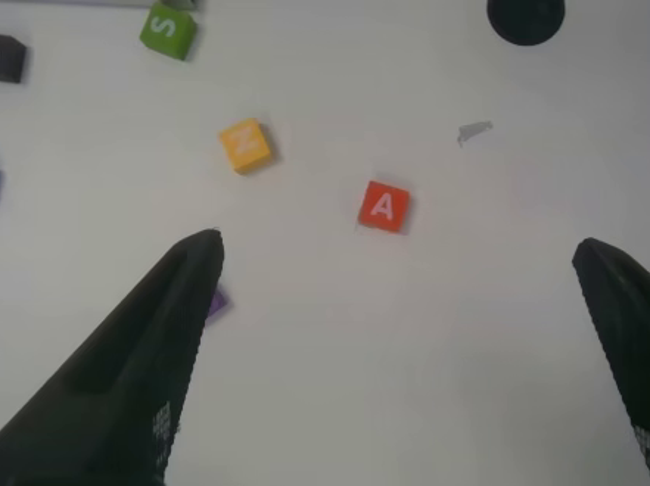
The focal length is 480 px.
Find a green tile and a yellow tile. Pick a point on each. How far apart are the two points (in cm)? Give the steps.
Green tile: pixel (168, 30), depth ~ 34.0 cm
Yellow tile: pixel (243, 142), depth ~ 33.8 cm
Difference in the image plane ~ 9.8 cm
Depth difference = 34.0 - 33.8 = 0.2 cm
Distance = sqrt(difference in the image plane**2 + depth difference**2) = sqrt(9.8**2 + 0.2**2) = 9.8 cm
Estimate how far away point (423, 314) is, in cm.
34.8
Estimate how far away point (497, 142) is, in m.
0.354
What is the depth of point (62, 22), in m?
0.357
